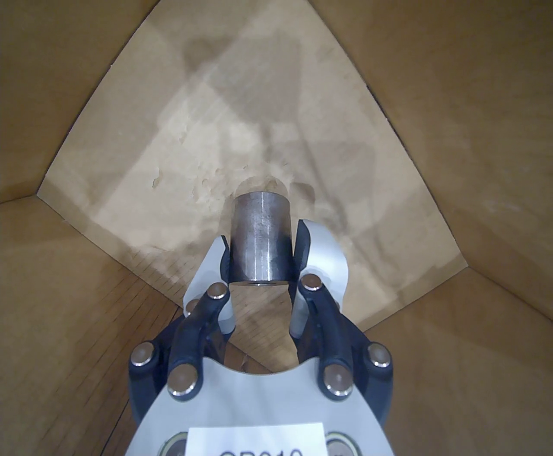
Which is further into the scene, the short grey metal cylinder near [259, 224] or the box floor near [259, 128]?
The box floor
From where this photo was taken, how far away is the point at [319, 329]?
0.070 m
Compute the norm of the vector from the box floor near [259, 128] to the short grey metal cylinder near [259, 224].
0.071 m
